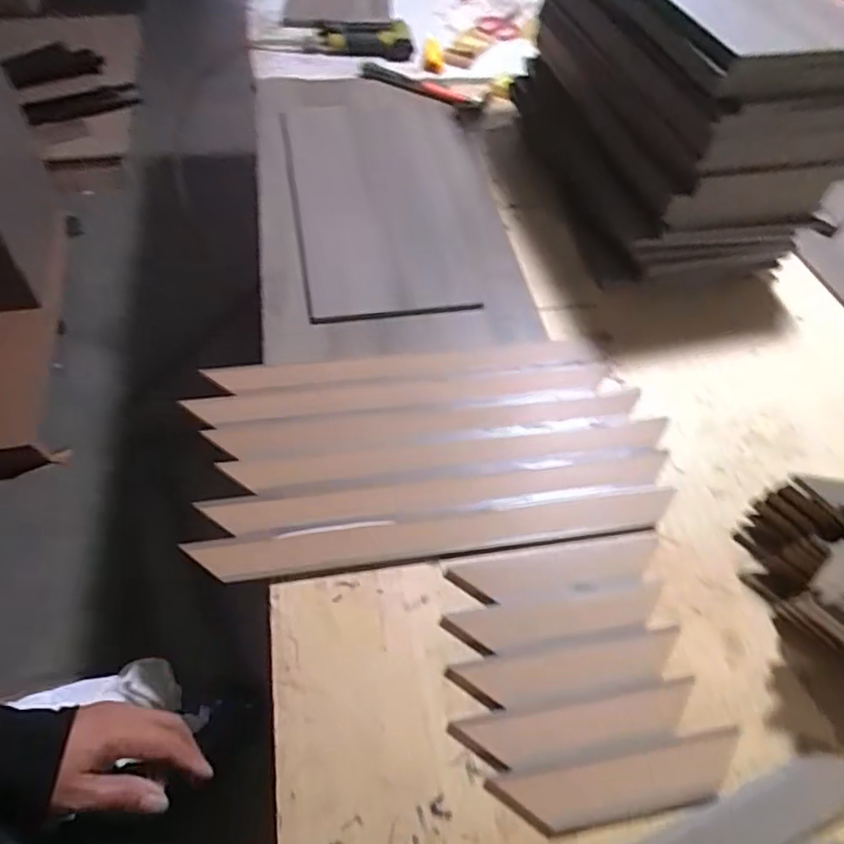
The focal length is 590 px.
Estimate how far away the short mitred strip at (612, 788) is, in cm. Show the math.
Endpoints: (486, 788), (738, 735)
Real size ≈ 21.5 cm
Apparent size = √((738 − 486)² + (788 − 735)²) = 258 px
Depth = focal length × real size ÷ apparent size = 590 × 21.5 ÷ 258 = 49.2 cm
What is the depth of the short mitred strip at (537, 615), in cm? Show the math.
Endpoints: (444, 629), (660, 595)
Real size ≈ 21.2 cm
Apparent size = √((660 − 444)² + (629 − 595)²) = 219 px
Depth = focal length × real size ÷ apparent size = 590 × 21.2 ÷ 219 = 57.1 cm
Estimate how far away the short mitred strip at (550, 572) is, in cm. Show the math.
Endpoints: (446, 579), (656, 546)
Real size ≈ 21.9 cm
Apparent size = √((656 − 446)² + (579 − 546)²) = 213 px
Depth = focal length × real size ÷ apparent size = 590 × 21.9 ÷ 213 = 60.7 cm
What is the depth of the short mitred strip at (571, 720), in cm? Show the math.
Endpoints: (446, 730), (691, 686)
Real size ≈ 21.8 cm
Apparent size = √((691 − 446)² + (730 − 686)²) = 249 px
Depth = focal length × real size ÷ apparent size = 590 × 21.8 ÷ 249 = 51.7 cm
